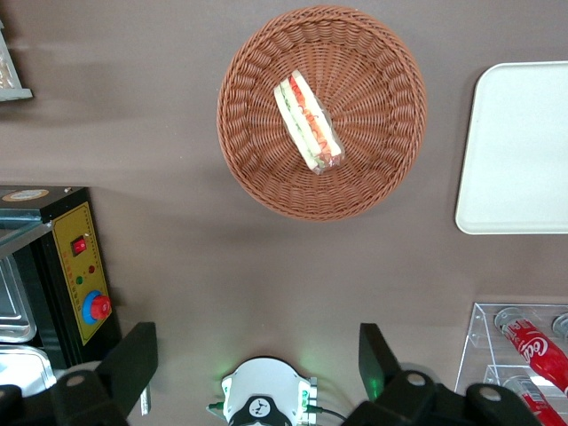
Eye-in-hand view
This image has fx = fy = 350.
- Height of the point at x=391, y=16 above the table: 0.0 centimeters
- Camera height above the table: 55.5 centimeters
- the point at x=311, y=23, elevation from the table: 5.1 centimeters
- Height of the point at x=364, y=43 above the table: 3.2 centimeters
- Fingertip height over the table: 42.3 centimeters
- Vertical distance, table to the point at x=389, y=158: 2.9 centimeters
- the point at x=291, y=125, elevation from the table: 8.6 centimeters
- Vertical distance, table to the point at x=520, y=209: 0.0 centimeters
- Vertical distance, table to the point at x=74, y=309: 10.9 centimeters
